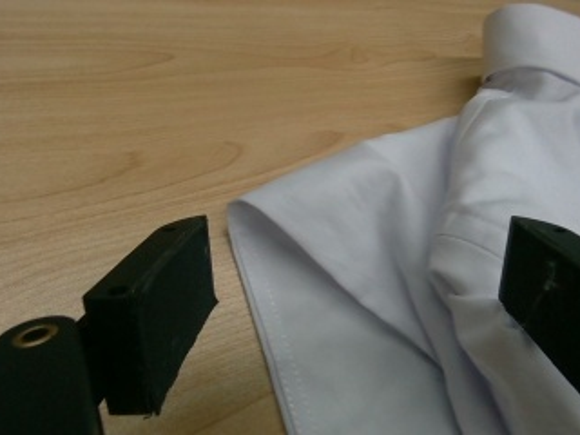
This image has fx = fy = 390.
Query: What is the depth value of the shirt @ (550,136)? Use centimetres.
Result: 15.2 cm
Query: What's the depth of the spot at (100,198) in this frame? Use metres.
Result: 0.150 m
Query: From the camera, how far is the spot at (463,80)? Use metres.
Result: 0.243 m
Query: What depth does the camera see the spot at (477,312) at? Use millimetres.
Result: 96 mm
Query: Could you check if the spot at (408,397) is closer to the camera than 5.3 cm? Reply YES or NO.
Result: NO
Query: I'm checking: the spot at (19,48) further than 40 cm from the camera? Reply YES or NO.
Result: NO
